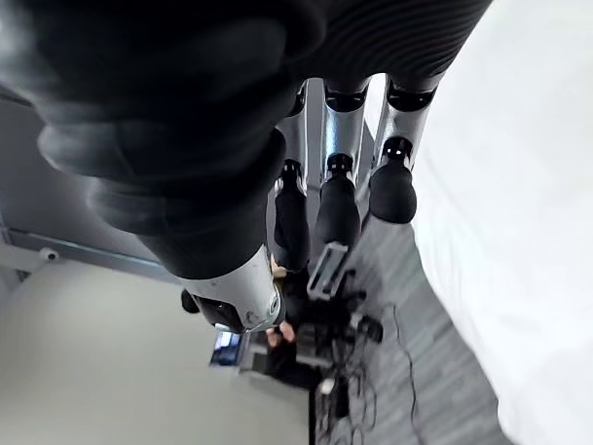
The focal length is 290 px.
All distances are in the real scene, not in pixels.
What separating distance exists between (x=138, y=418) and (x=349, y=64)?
2.13 metres

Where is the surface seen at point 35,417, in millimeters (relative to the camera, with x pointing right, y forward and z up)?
(-1395, 1473, -1042)

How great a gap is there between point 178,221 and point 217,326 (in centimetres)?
8.5

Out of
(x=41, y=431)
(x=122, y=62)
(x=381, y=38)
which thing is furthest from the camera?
(x=41, y=431)

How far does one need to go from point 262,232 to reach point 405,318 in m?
1.40

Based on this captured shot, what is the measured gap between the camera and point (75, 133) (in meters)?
0.06

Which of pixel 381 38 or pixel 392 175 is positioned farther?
pixel 392 175

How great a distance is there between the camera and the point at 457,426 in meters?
0.93

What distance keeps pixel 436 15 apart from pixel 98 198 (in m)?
0.09

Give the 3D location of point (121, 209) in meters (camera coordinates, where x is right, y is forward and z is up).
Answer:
(-0.044, 0.072, 0.003)

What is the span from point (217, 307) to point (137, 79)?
0.09 m

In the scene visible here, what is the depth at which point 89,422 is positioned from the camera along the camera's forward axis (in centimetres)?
153.7

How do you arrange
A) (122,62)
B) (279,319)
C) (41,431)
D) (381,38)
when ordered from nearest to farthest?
1. (122,62)
2. (381,38)
3. (279,319)
4. (41,431)

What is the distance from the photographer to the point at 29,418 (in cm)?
146.2

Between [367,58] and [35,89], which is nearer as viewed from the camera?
[35,89]

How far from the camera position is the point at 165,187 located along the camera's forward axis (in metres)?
0.06

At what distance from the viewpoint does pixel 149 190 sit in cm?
6.1

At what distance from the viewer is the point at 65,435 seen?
146.7 cm

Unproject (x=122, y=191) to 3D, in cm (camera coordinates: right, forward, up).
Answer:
(-3.9, 6.5, 0.7)

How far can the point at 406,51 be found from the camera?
0.08 meters

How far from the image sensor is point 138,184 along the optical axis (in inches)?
2.37

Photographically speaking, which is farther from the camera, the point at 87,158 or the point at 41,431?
the point at 41,431
